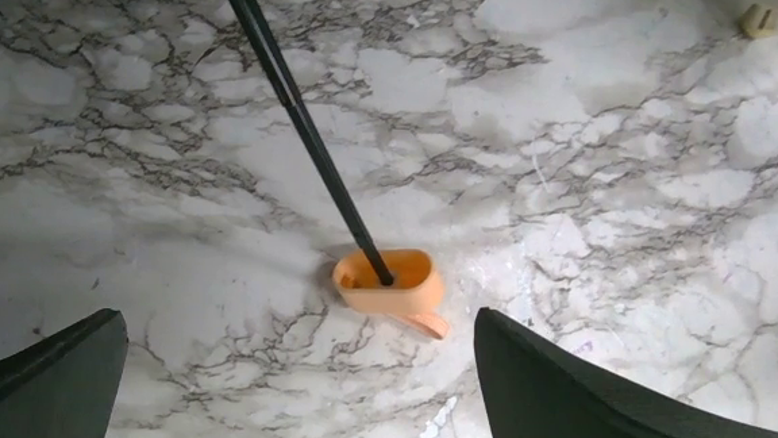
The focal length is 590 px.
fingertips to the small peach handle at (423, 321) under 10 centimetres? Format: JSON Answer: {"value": false}
